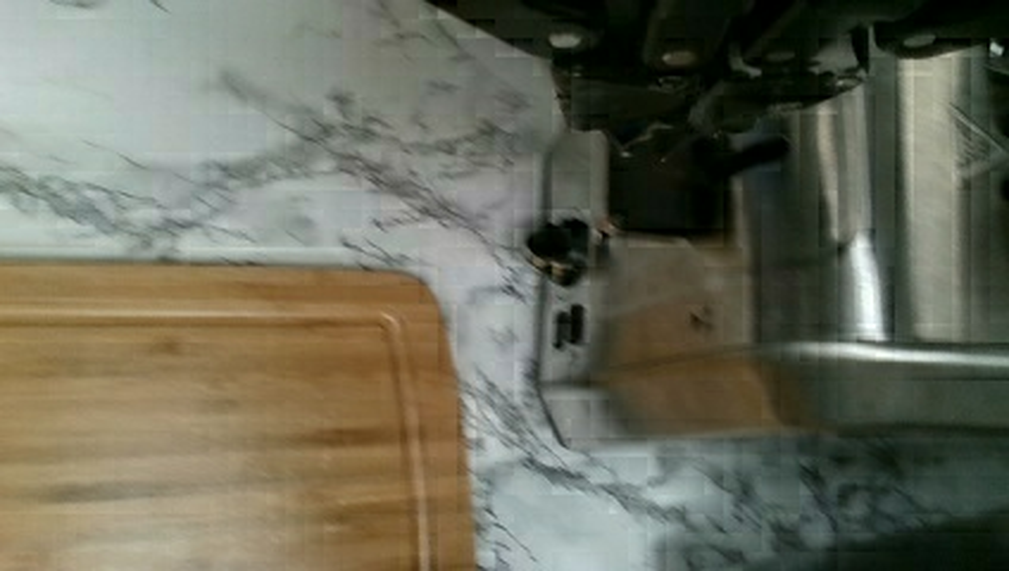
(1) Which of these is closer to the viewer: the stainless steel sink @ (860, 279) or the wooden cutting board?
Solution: stainless steel sink
